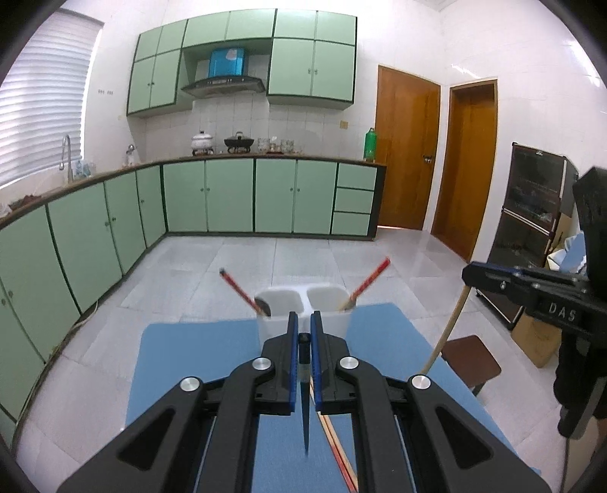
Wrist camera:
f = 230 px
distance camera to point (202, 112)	2.02 meters
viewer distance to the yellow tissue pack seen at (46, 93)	not in view
